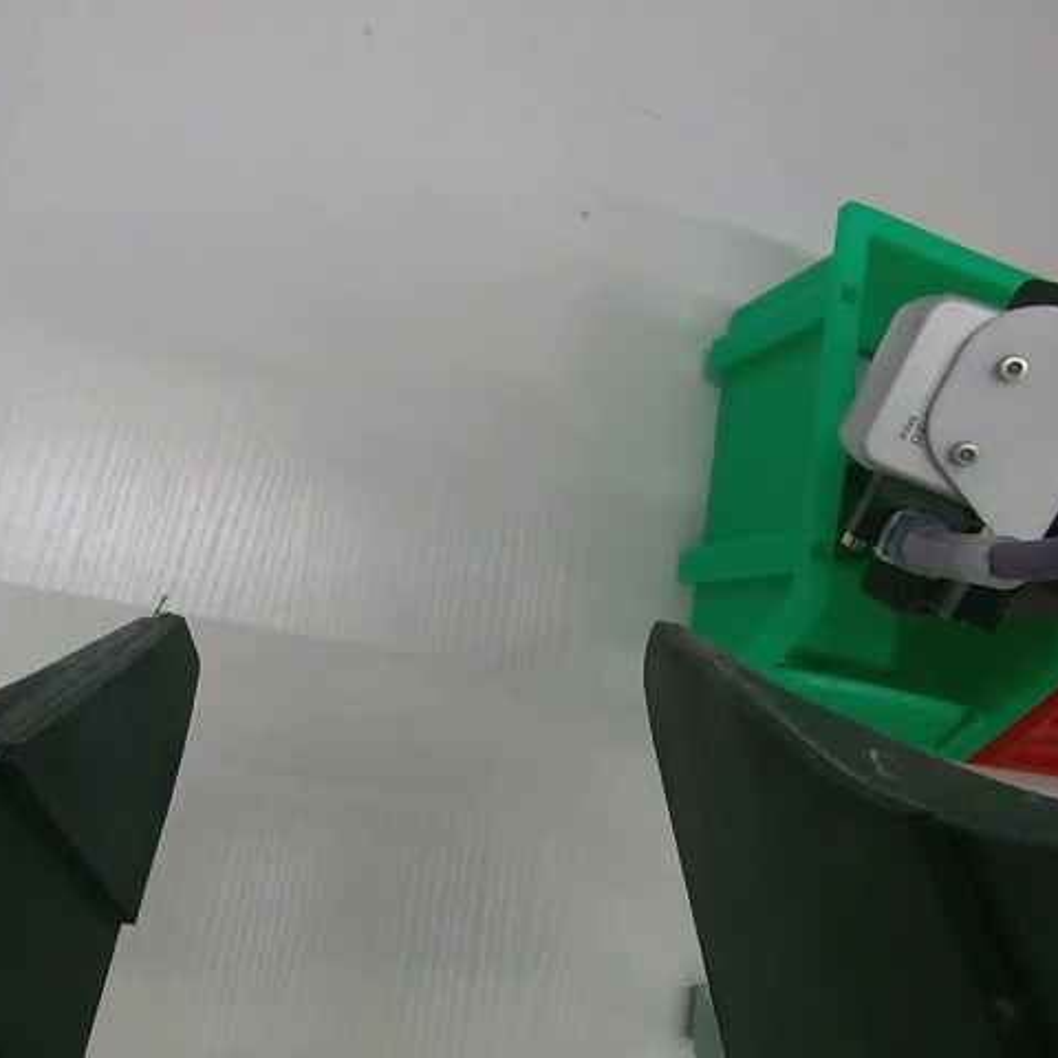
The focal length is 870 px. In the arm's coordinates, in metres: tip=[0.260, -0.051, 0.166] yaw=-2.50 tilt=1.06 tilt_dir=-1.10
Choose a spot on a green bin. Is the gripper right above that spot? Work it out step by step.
Green bin: pixel (940, 684)
Going straight down, the gripper lands at: (302, 647)
Gap right in the picture: about 0.247 m
Gap up in the picture: about -0.012 m
Picture right, in the arm's axes = (cos(yaw), sin(yaw)) = (cos(-2.50), sin(-2.50)) = (-0.801, -0.598)
Picture up, in the arm's axes = (-sin(yaw), cos(yaw)) = (0.598, -0.801)
Move = gap right * picture right + gap up * picture up = 0.247 * (-0.801, -0.598) + (-0.012) * (0.598, -0.801) = (-0.205, -0.138) m
Goal = tip + move = (0.260, -0.051) + (-0.205, -0.138) = (0.055, -0.189) m
Distance to move = sqrt((-0.205)^2 + (-0.138)^2) = 0.247 m
Lined up (within 0.02 m)? 0.247 >= 0.02, so no
